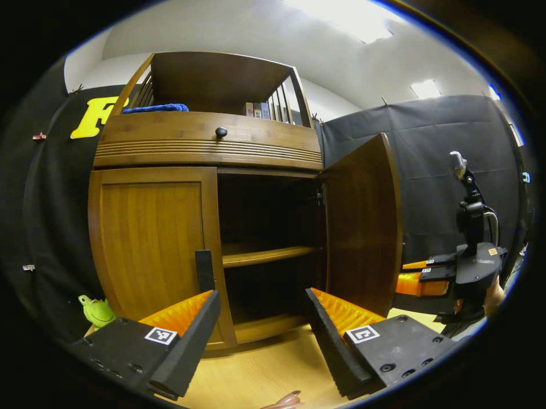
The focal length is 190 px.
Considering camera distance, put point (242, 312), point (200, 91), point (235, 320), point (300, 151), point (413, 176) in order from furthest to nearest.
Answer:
point (413, 176), point (200, 91), point (242, 312), point (235, 320), point (300, 151)

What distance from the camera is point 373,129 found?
3.450 feet

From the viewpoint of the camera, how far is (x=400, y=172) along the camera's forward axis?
2.940 feet

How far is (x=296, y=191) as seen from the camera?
1.993 feet

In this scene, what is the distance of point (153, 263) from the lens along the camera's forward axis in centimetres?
28.9

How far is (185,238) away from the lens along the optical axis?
32.7 centimetres

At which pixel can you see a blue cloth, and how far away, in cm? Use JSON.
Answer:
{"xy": [156, 108], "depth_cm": 34.2}

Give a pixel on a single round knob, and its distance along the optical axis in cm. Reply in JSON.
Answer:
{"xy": [222, 133], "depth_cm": 35.7}

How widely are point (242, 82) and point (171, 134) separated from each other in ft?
1.875

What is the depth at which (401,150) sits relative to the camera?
88.7 cm

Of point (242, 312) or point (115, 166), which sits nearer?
point (115, 166)

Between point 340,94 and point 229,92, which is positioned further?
point 340,94

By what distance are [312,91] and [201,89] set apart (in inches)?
66.54

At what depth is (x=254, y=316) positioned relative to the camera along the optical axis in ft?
1.842

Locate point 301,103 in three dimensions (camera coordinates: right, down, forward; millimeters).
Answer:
(108, -406, 546)

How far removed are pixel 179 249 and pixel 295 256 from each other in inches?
11.07

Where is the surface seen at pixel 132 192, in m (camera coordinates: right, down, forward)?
(-0.276, -0.028, 0.281)

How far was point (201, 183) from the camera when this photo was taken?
0.349 metres

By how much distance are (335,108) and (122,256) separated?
2505mm
